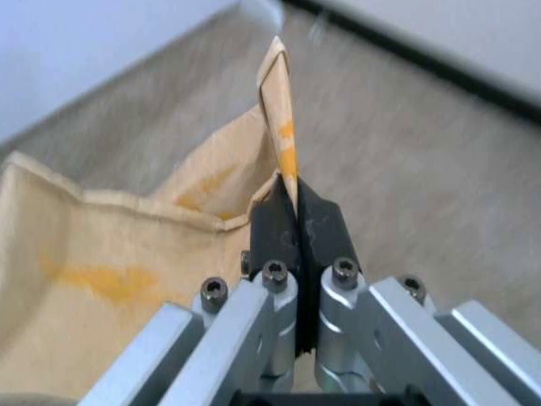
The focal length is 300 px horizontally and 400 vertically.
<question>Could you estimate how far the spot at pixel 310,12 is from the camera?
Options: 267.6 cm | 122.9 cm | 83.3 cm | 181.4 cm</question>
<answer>83.3 cm</answer>
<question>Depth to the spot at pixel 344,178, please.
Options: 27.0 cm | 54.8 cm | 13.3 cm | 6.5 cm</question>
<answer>54.8 cm</answer>
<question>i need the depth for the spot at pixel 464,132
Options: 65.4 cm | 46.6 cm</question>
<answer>65.4 cm</answer>
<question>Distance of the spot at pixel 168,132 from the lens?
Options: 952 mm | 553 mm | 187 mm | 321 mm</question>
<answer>553 mm</answer>
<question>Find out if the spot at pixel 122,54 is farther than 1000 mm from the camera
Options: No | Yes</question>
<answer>No</answer>
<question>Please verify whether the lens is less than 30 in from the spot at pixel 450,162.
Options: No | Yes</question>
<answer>Yes</answer>
